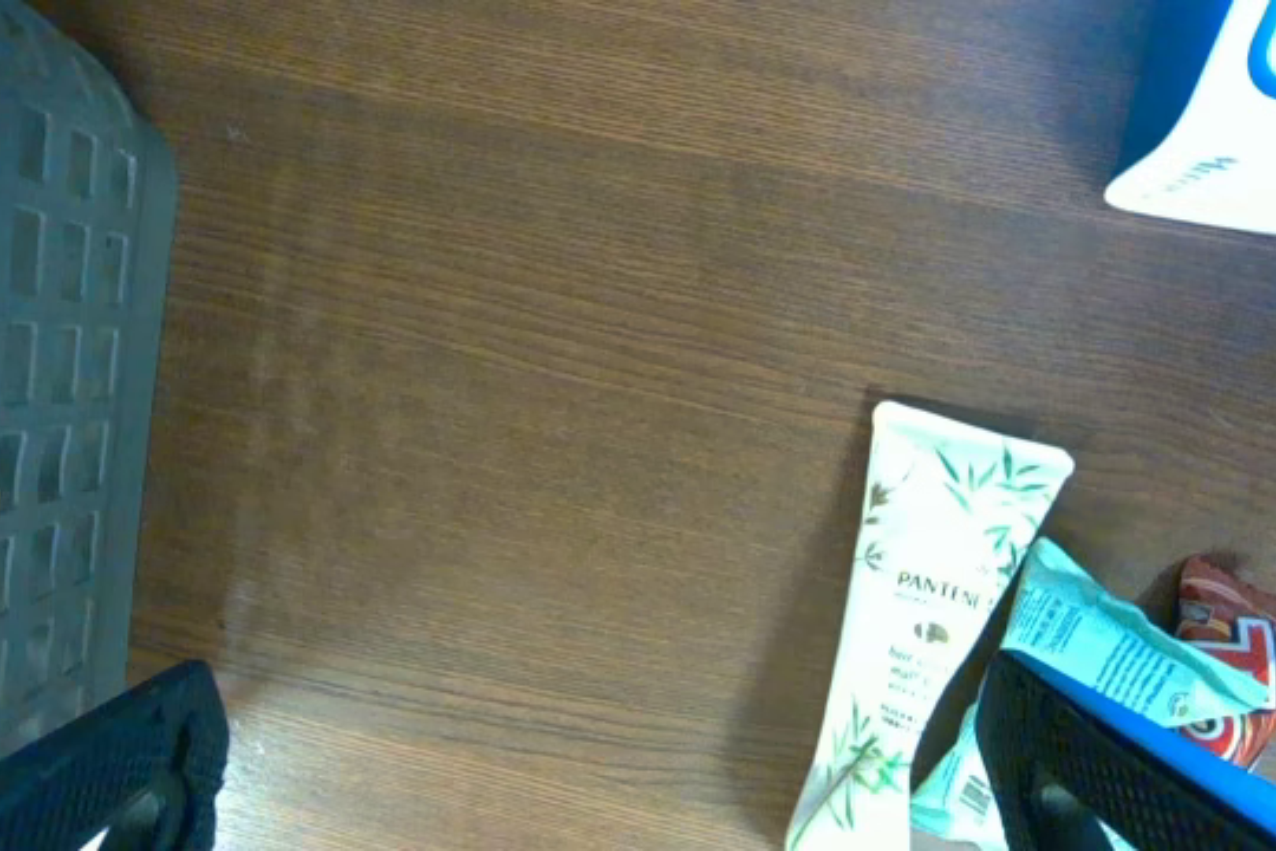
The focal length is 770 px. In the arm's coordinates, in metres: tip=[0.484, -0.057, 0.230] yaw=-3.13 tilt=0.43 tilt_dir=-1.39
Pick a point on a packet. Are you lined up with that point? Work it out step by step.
Packet: at (1073, 625)
Going straight down, the gripper lands at: (649, 490)
Offset right in the image: about 0.162 m
Offset up in the image: about -0.045 m
Image right, in the arm's axes = (cos(yaw), sin(yaw)) = (cos(-3.13), sin(-3.13)) = (-1.000, -0.012)
Image up, in the arm's axes = (-sin(yaw), cos(yaw)) = (0.012, -1.000)
Move = offset right * image right + offset up * image up = 0.162 * (-1.000, -0.012) + (-0.045) * (0.012, -1.000) = (-0.163, 0.043) m
Goal = tip + move = (0.484, -0.057) + (-0.163, 0.043) = (0.321, -0.014) m
Distance to move = sqrt((-0.163)^2 + 0.043^2) = 0.169 m
Lined up (within 0.02 m)? 0.169 >= 0.02, so no
